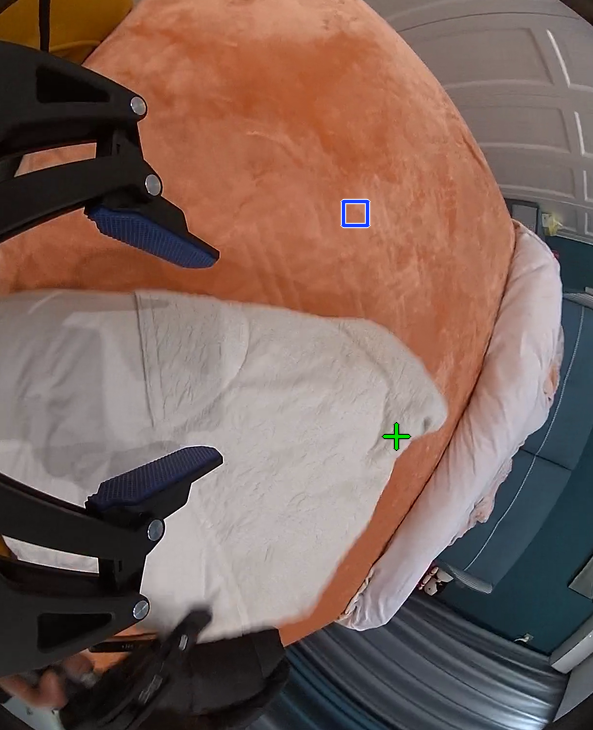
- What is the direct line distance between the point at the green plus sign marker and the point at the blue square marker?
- It comes to 0.252 metres.
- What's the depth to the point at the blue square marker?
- Depth: 0.320 metres.
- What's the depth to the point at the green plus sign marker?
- About 0.238 metres.
